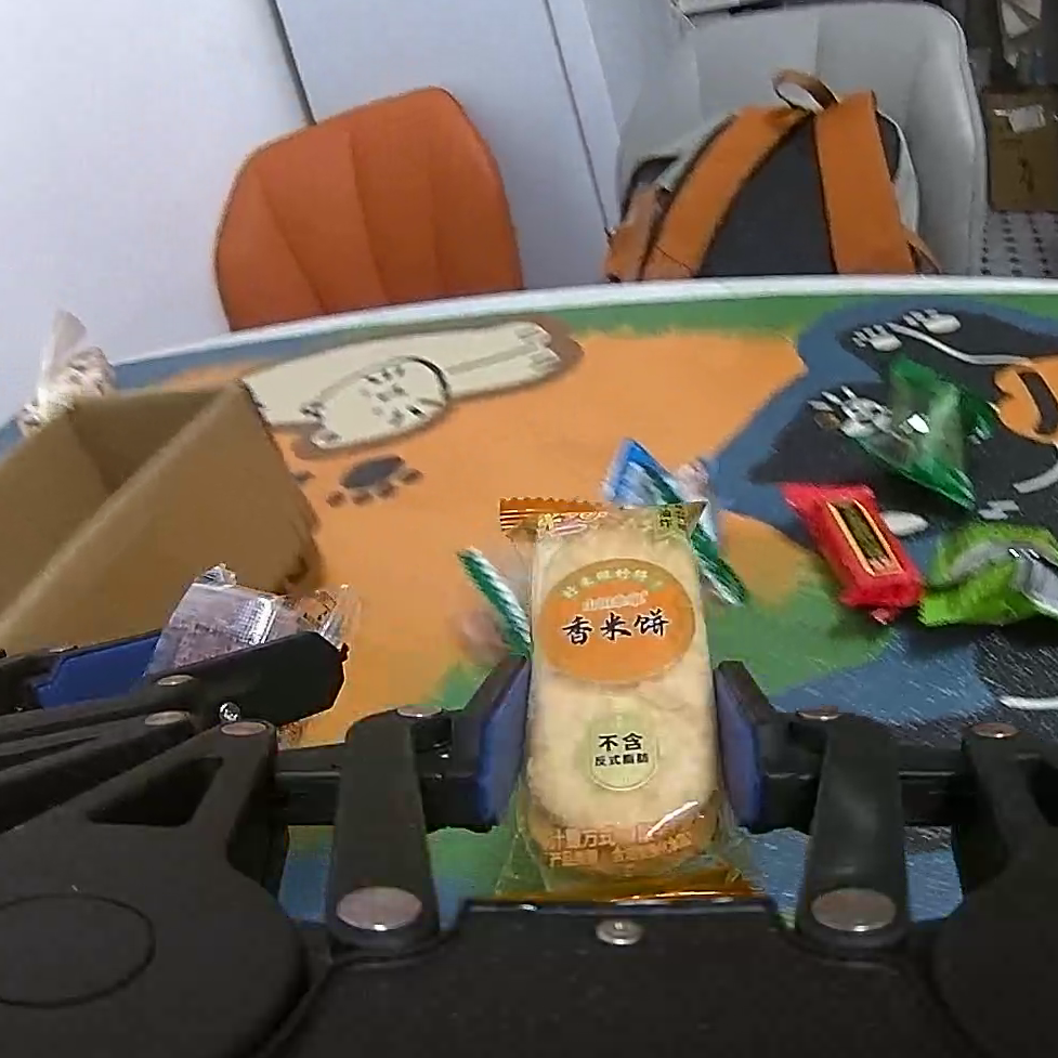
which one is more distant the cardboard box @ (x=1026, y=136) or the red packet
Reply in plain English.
The cardboard box is further away.
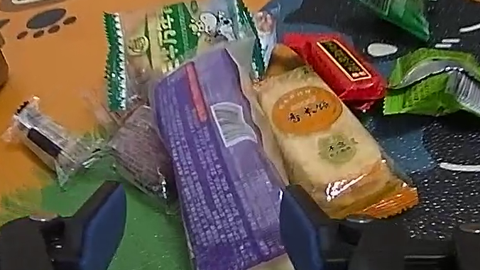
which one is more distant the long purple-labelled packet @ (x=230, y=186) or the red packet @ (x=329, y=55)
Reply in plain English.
The red packet is further away.
